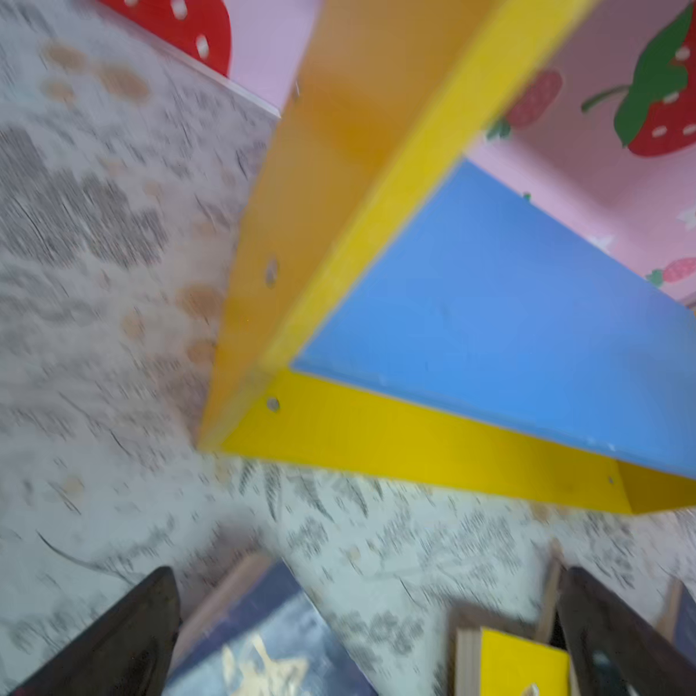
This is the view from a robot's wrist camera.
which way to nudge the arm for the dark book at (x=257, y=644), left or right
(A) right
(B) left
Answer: (B) left
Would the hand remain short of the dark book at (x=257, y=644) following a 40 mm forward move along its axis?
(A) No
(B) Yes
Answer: (B) Yes
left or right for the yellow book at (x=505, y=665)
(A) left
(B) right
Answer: (B) right
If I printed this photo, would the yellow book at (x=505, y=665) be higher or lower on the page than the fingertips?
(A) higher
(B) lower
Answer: (B) lower
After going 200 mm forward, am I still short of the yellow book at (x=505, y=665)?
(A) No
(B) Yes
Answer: (A) No
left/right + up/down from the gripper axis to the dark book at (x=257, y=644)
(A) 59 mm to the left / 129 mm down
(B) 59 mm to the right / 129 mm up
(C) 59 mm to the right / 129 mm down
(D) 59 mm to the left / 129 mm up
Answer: (A) 59 mm to the left / 129 mm down
